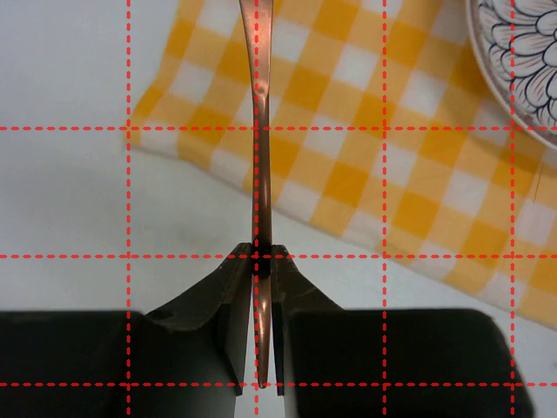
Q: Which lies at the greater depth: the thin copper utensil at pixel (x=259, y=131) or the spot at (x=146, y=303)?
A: The spot at (x=146, y=303)
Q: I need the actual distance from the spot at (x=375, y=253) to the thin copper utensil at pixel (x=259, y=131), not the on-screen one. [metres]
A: 0.137 m
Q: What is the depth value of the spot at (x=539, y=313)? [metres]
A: 0.226 m
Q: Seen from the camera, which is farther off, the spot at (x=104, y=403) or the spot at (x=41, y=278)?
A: The spot at (x=41, y=278)
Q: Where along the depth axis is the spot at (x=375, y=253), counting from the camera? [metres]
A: 0.235 m
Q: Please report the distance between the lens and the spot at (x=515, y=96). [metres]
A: 0.208 m
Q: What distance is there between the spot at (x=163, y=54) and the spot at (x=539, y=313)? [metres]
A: 0.312 m
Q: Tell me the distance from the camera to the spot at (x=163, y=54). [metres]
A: 0.237 m
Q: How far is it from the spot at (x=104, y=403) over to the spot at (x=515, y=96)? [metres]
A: 0.256 m
